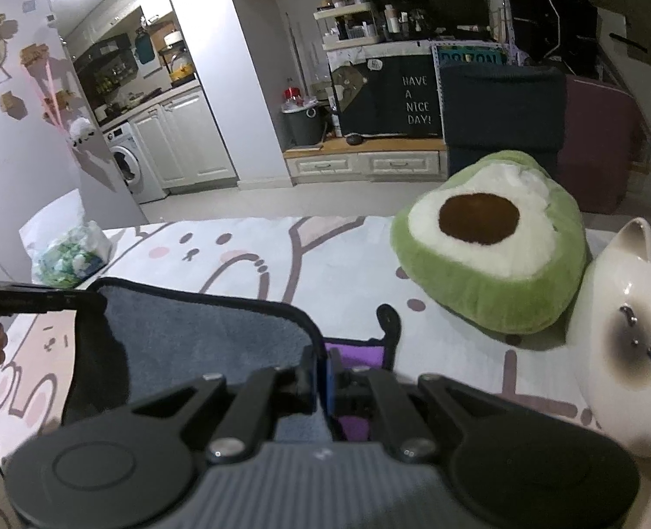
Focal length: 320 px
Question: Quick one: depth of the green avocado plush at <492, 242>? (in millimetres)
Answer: 209 mm, roughly.

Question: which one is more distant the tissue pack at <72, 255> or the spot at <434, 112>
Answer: The spot at <434, 112>, it's more distant.

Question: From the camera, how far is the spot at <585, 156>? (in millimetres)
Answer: That's 1107 mm.

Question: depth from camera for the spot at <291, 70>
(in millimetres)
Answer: 1980 mm, roughly.

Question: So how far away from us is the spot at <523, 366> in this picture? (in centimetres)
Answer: The spot at <523, 366> sits about 21.4 cm away.

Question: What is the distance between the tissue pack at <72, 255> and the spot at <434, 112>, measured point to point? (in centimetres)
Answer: Looks like 178.8 cm.

